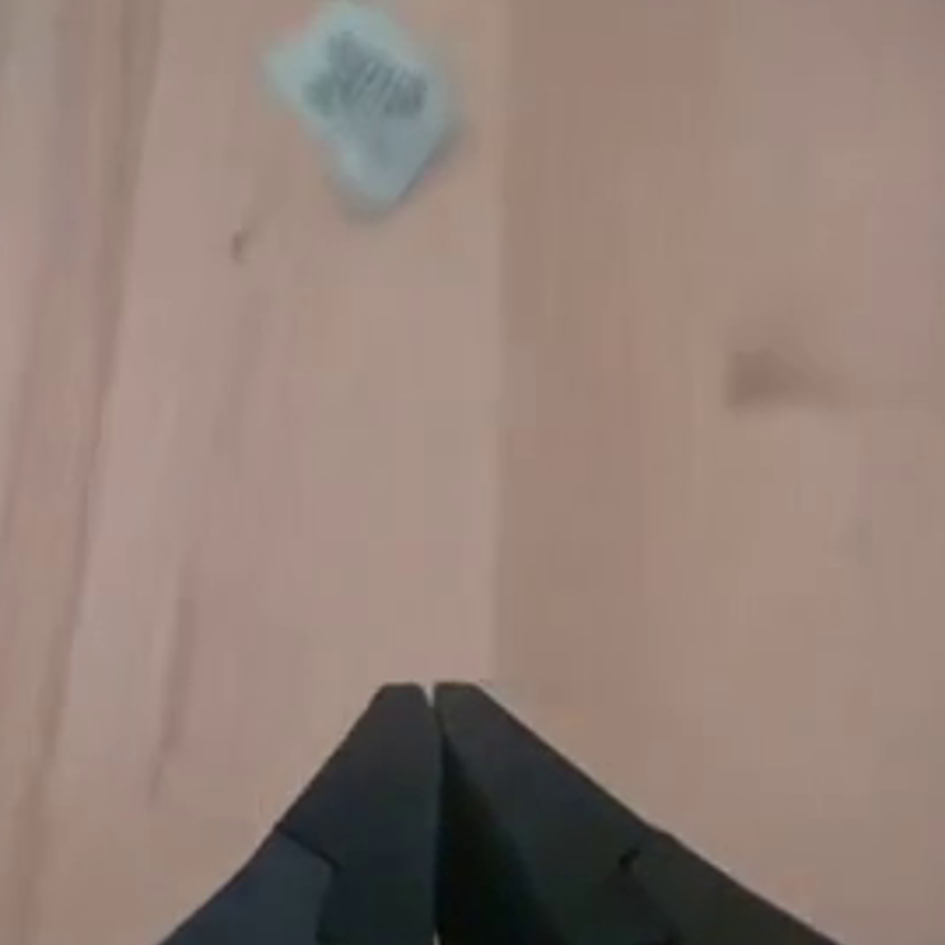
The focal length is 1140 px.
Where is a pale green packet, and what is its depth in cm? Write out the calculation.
Position in the image: (355, 78)
Edge pixels: (318, 135), (430, 57)
Span in the image = √((430 − 318)² + (135 − 57)²) = 136 px
Physical span ≈ 3.5 cm
Depth = focal length × physical span ÷ span in the image = 1140 × 3.5 ÷ 136 = 29.3 cm
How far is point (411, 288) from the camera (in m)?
0.27
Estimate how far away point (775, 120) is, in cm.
26.0
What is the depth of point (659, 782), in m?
0.22
